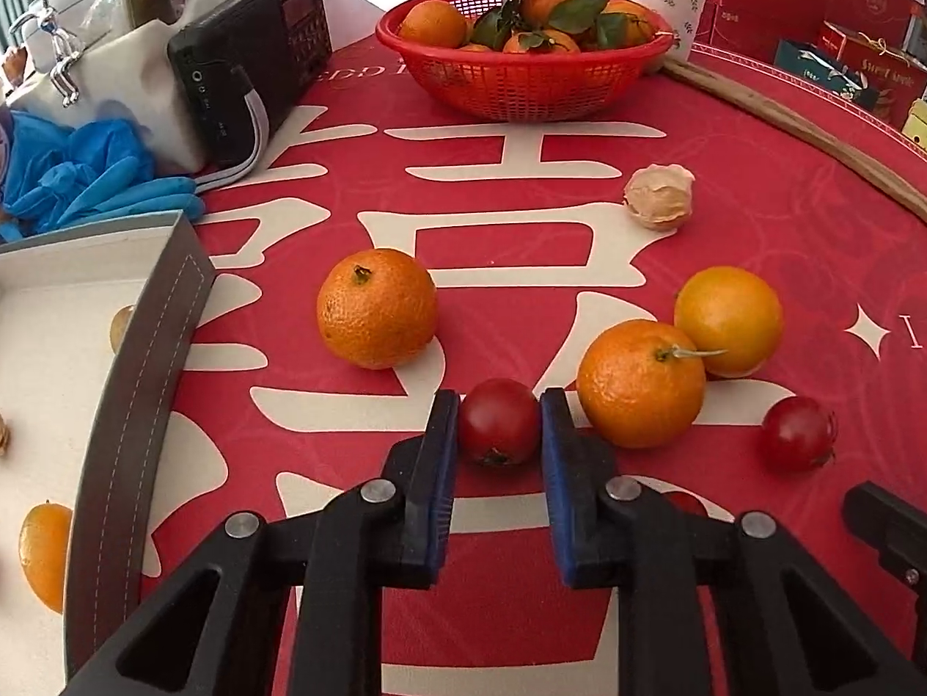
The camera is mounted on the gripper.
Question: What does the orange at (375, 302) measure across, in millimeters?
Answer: 36 millimeters

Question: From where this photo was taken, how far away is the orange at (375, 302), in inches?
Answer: 4.7 inches

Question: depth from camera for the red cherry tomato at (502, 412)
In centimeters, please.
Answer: 10.6 centimeters

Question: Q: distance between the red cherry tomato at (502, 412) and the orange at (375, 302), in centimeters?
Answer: 4.5 centimeters

